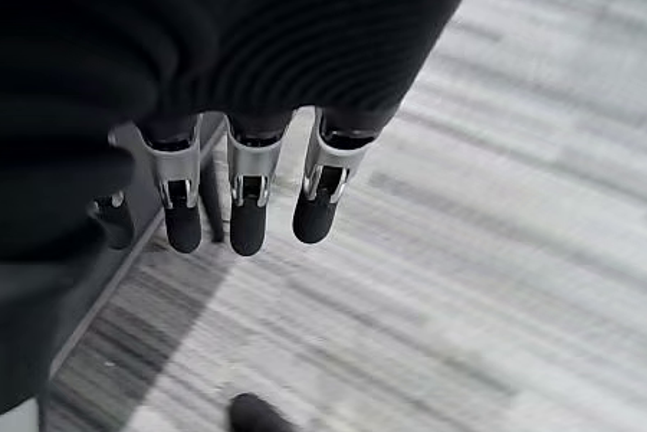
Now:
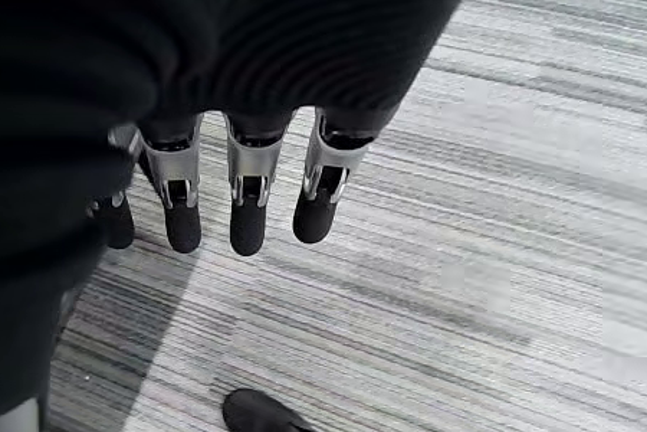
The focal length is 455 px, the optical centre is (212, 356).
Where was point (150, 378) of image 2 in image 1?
[165, 373]
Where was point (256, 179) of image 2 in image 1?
on the gripper
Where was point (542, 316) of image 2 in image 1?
[530, 373]
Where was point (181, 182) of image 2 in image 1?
on the gripper
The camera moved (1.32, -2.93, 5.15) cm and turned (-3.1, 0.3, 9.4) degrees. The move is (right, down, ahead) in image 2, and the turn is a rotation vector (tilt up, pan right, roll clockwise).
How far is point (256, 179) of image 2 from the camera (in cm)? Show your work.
Same point in image 1: it moves with the camera, so can't triangulate
Estimated depth ~ 16.2 cm
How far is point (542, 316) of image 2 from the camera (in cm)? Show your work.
Same point in image 1: (530, 373)
Lens distortion: small
Corrected for the turn = (530, 373) rotated by (3.1, -0.3, -9.4) degrees = (524, 297)
Parallax in y = 297 - 316 = -19 px
Pixels from centre = 297 - 356 = -59 px
Depth = (focal length * move down - pixels from centre * move ahead) / parallax = (455 * (-2.93) - (-59) * 5.15) / (-19) = (-1333.15 - (-303.85)) / (-19) = -1029.3 / (-19) = 54.2 cm
